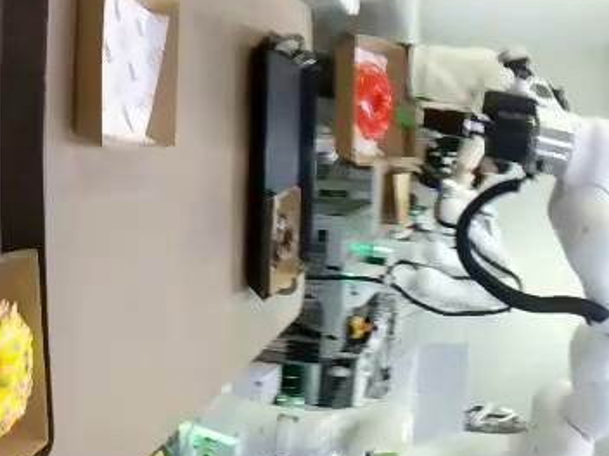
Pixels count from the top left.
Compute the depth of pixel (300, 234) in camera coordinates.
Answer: Roughly 108.9 cm from the viewpoint.
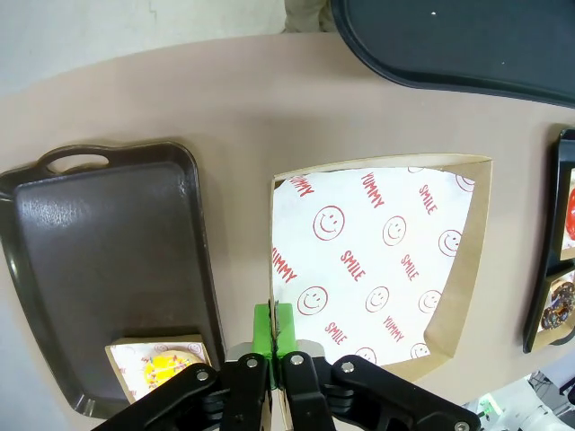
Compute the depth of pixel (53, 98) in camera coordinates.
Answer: Roughly 29.4 cm from the viewpoint.
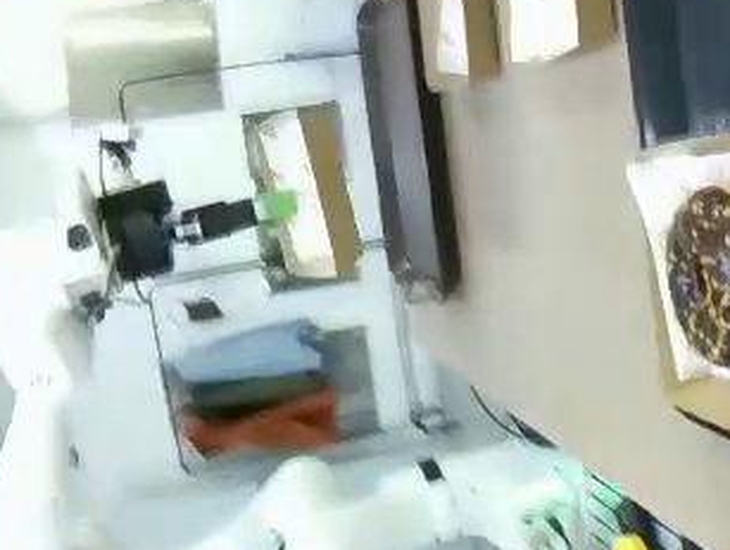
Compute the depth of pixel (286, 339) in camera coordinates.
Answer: Roughly 439.7 cm from the viewpoint.
